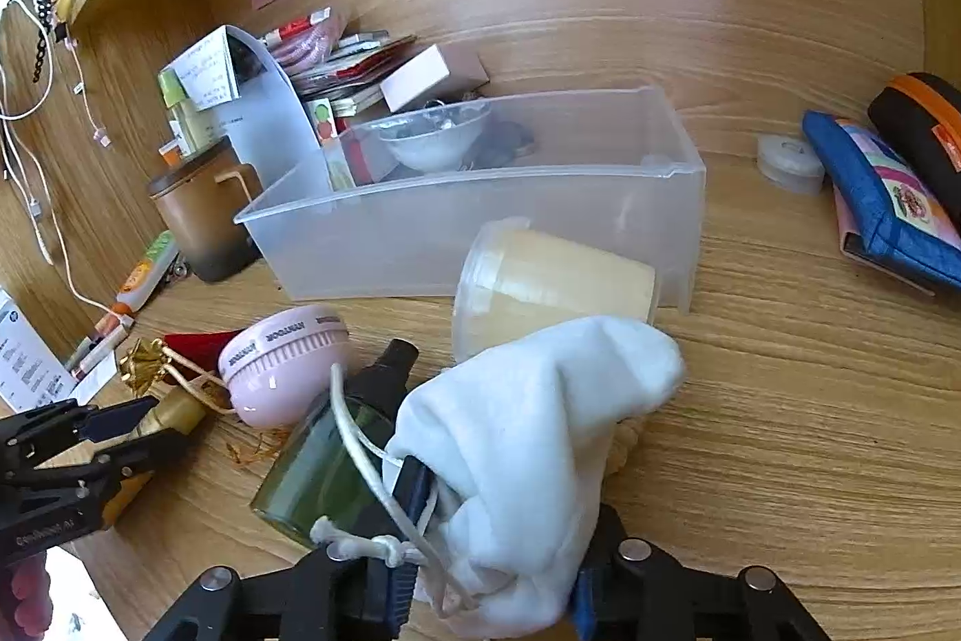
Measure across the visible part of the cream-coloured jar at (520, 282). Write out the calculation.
Actual span ≈ 6.5 cm
Opposite edges: (455, 295), (634, 260)
Apparent span = sqrt((634 - 455)^2 + (295 - 260)^2) = 182 px
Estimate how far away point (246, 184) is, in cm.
27.4
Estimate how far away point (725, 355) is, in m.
0.17
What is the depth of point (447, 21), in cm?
31.1
